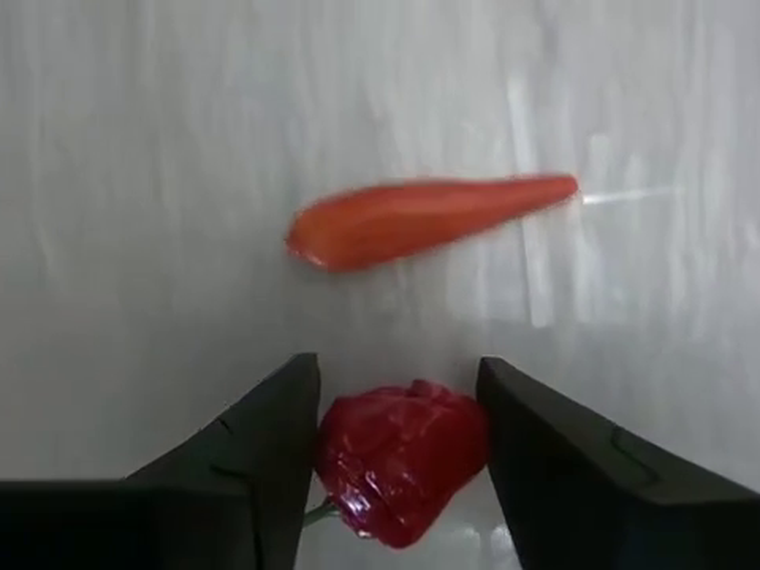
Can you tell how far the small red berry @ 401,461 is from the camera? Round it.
4 in
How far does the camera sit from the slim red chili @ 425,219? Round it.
4 in
